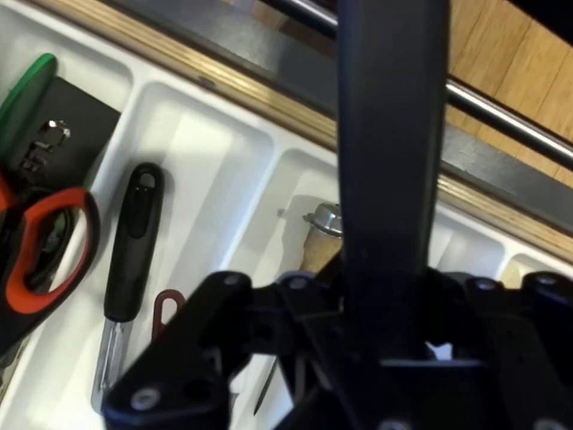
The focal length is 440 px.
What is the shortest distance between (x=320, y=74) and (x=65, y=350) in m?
0.269

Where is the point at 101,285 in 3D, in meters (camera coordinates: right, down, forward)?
(-0.134, 0.051, 0.315)

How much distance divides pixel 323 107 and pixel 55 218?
7.28 inches

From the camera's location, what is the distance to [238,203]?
32.7cm

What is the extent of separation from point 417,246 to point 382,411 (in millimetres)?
54

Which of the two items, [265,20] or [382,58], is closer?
[382,58]

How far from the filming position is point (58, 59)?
297 mm

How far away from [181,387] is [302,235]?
25.3cm

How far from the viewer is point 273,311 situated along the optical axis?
113 millimetres

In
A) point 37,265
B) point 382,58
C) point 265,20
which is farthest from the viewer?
point 37,265

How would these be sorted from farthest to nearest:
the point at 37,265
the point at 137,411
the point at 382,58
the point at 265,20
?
the point at 37,265, the point at 265,20, the point at 382,58, the point at 137,411

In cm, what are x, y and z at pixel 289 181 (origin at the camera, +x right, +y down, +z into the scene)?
(0.2, -2.5, 33.3)

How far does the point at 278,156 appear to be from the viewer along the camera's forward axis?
29.7cm

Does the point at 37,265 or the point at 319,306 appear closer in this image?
the point at 319,306

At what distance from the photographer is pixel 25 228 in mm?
261

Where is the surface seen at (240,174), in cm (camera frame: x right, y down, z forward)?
(-3.4, -3.0, 32.3)

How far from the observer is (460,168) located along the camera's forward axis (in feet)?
0.790

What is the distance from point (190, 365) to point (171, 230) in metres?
0.243

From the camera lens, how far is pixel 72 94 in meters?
0.294

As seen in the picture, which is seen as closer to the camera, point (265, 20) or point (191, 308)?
point (191, 308)

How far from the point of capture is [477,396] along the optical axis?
83 mm

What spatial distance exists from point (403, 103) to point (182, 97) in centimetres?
22.2

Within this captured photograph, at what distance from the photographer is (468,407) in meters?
0.084
